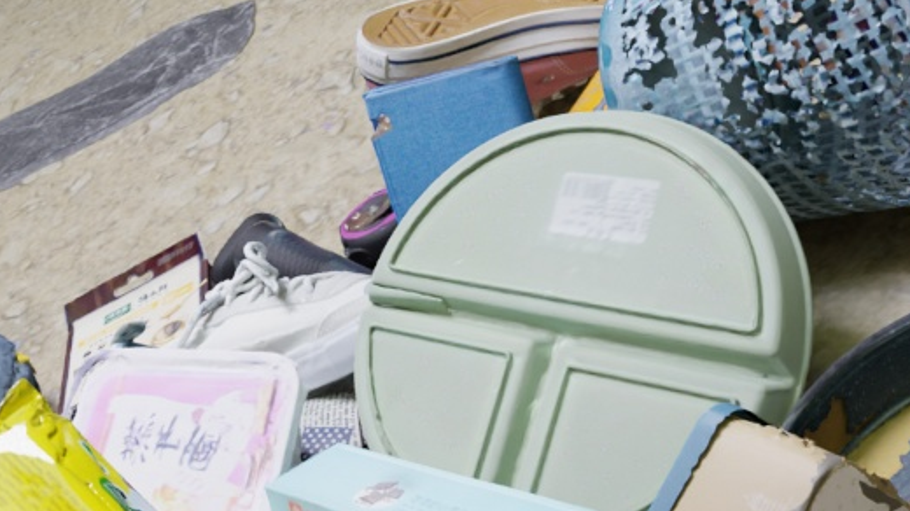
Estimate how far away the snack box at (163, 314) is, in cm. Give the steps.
Opposite edges: (198, 237), (59, 411)
Actual size ≈ 14.5 cm
Apparent size = √((198 - 59)² + (411 - 237)²) = 223 px
Focal length ≈ 1610 px
Depth = focal length · actual size / apparent size = 1610 · 14.5 / 223 = 104.7 cm
